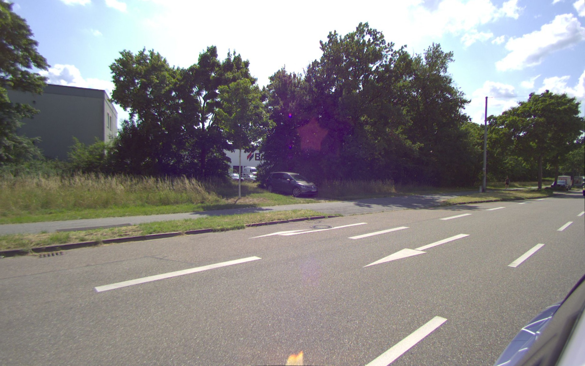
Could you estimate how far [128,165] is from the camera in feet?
84.0

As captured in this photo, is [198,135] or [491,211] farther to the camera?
[198,135]

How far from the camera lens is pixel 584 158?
64.6 metres

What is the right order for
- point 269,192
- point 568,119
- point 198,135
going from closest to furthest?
point 269,192
point 198,135
point 568,119

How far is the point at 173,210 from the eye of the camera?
12353mm

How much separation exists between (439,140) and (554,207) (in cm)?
2043

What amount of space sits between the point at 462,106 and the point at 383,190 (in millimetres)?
19260

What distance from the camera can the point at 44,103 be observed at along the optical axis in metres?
28.5

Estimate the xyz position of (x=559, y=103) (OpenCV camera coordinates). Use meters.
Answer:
(31.73, -8.51, 35.42)

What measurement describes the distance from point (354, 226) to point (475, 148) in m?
35.1

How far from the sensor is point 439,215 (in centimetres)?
1296

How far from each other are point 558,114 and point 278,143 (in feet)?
99.7

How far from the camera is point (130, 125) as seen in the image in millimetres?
25883

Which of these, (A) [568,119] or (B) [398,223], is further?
(A) [568,119]

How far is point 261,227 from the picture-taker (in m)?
9.63

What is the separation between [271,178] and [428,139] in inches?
927

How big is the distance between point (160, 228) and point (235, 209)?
475 cm

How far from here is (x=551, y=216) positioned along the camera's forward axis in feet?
42.1

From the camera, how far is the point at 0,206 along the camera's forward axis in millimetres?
10349

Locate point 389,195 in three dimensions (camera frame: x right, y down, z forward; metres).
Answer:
(7.72, 1.18, 23.04)

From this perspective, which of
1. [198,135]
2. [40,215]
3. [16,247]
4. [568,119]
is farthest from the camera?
[568,119]

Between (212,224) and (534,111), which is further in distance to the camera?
(534,111)

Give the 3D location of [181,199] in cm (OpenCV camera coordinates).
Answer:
(-508, 89, 1440)
